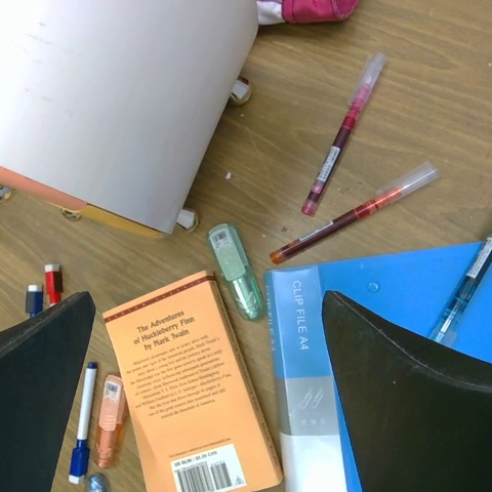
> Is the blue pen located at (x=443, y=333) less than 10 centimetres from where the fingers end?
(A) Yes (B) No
(B)
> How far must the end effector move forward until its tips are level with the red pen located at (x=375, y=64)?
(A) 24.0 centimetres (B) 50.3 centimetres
(A)
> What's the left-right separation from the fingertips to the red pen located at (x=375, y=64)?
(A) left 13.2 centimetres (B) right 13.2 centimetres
(B)
